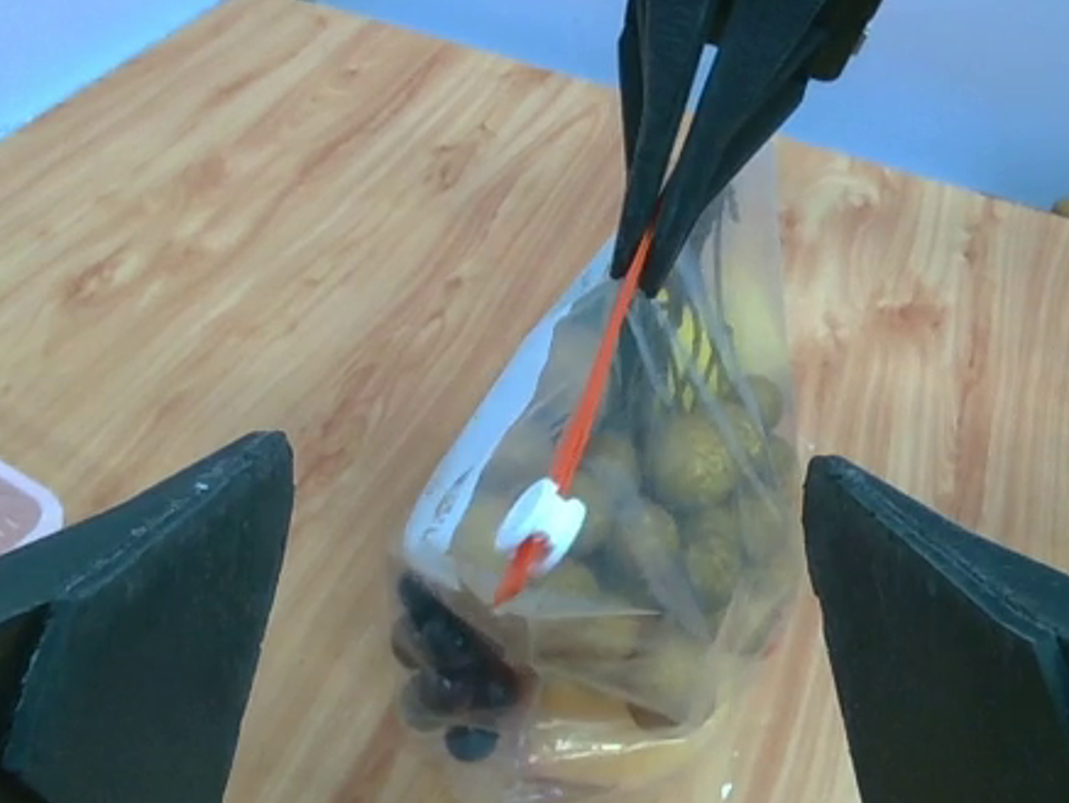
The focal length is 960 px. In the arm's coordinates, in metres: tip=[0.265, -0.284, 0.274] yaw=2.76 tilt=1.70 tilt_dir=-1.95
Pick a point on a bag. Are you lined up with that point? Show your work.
Bag: at (693, 495)
Going straight down, the gripper lands at: (538, 551)
Offset right in the image ≈ 0.042 m
Offset up in the image ≈ 0.065 m
Image right, in the arm's axes = (cos(yaw), sin(yaw)) = (cos(2.76), sin(2.76)) = (-0.928, 0.372)
Image up, in the arm's axes = (-sin(yaw), cos(yaw)) = (-0.372, -0.928)
Move = offset right × image right + offset up × image up = 0.042 × (-0.928, 0.372) + 0.065 × (-0.372, -0.928) = (-0.063, -0.045) m
Target = tip + move = (0.265, -0.284) + (-0.063, -0.045) = (0.202, -0.329) m
Distance to move = √((-0.063)² + (-0.045)²) = 0.077 m
Lined up (within 0.02 m)? 0.077 ≥ 0.02, so no
